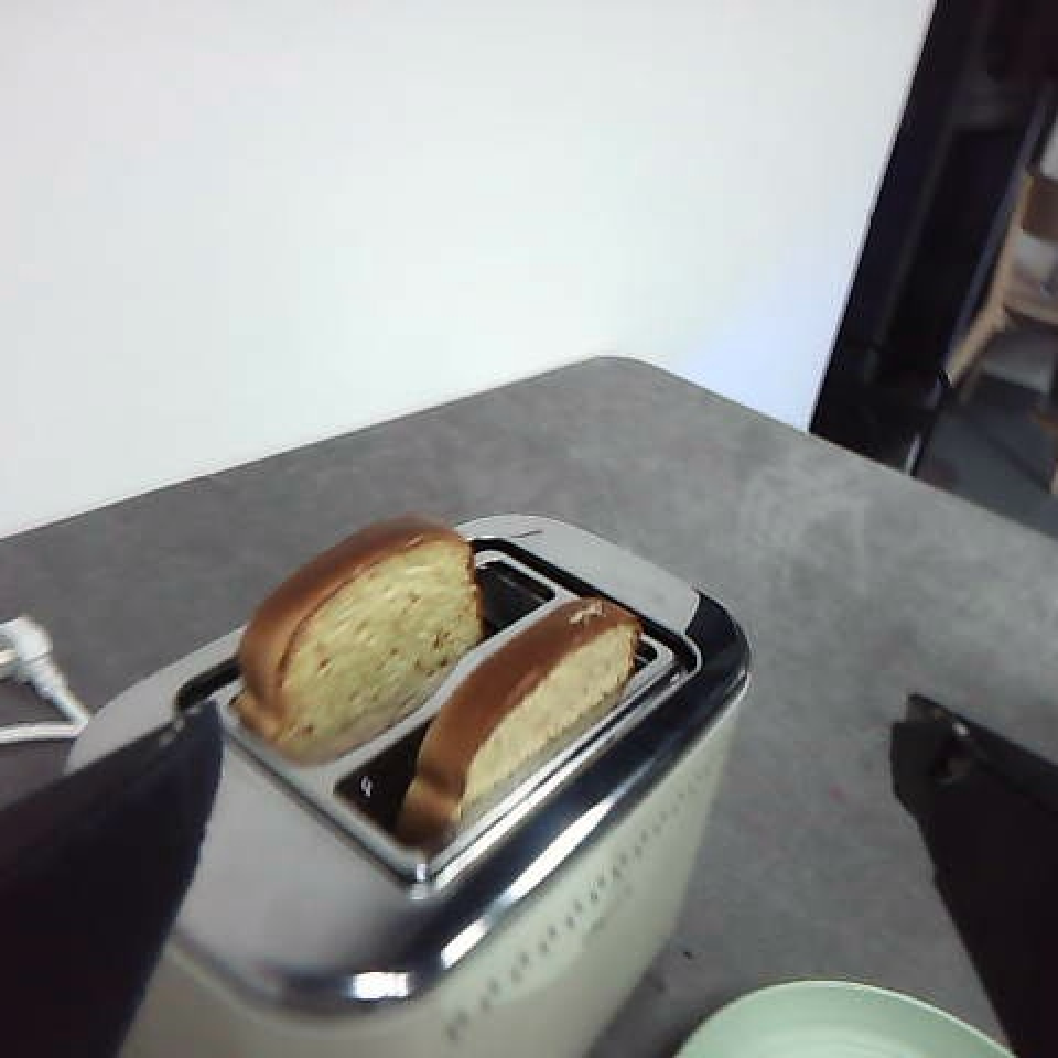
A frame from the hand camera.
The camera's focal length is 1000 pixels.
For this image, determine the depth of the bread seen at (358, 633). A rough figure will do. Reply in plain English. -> Close to 35cm.
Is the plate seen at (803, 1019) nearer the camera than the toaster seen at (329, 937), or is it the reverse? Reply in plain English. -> That's the toaster.
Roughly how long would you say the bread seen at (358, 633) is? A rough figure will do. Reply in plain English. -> I'd guess 11cm.
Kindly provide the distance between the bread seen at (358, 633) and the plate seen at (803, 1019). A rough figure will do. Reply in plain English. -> The distance is about 28cm.
